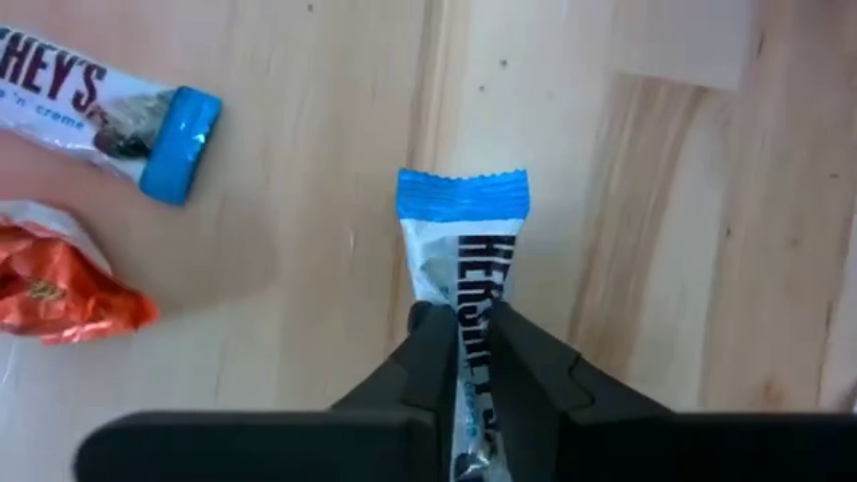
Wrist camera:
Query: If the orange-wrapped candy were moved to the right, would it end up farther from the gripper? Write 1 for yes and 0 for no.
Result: 0
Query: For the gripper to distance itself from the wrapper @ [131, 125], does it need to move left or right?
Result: right
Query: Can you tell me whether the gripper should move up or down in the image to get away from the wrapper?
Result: down
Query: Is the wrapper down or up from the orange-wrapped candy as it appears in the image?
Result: up
